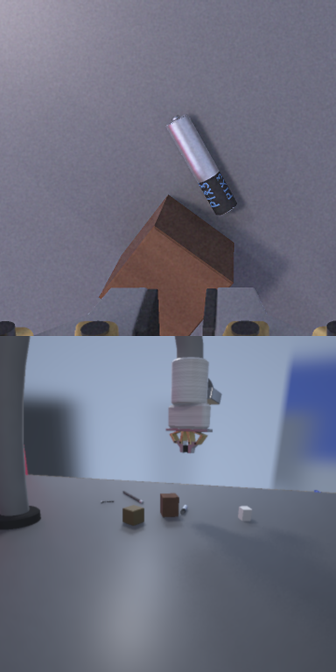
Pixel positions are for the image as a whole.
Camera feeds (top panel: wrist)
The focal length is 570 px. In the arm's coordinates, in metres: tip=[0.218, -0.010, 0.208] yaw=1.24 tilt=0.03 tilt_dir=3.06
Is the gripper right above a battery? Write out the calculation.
Battery: pixel (201, 164)
Where the gripper would land: (210, 174)
Gap right in the image: about -0.004 m
Gap up in the image: about 0.004 m
Image right, in the arm's axes = (cos(yaw), sin(yaw)) = (cos(1.24), sin(1.24)) = (0.325, 0.946)
Image up, in the arm's axes = (-sin(yaw), cos(yaw)) = (-0.946, 0.325)
Move = gap right * image right + gap up * image up = -0.004 * (0.325, 0.946) + 0.004 * (-0.946, 0.325) = (-0.005, -0.002) m
Target = tip + move = (0.218, -0.010) + (-0.005, -0.002) = (0.213, -0.012) m
Distance to move = sqrt((-0.005)^2 + (-0.002)^2) = 0.005 m
Lined up (within 0.02 m)? 0.005 < 0.02, so yes
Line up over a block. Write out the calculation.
Block: pixel (176, 265)
Where the gripper would land: (210, 174)
Gap right in the image: about -0.011 m
Gap up in the image: about -0.026 m
Image right, in the arm's axes = (cos(yaw), sin(yaw)) = (cos(1.24), sin(1.24)) = (0.325, 0.946)
Image up, in the arm's axes = (-sin(yaw), cos(yaw)) = (-0.946, 0.325)
Move = gap right * image right + gap up * image up = -0.011 * (0.325, 0.946) + (-0.026) * (-0.946, 0.325) = (0.021, -0.019) m
Target = tip + move = (0.218, -0.010) + (0.021, -0.019) = (0.239, -0.029) m
Distance to move = sqrt(0.021^2 + (-0.019)^2) = 0.028 m
Lined up before moving (within 0.02 m)? 0.028 >= 0.02, so no
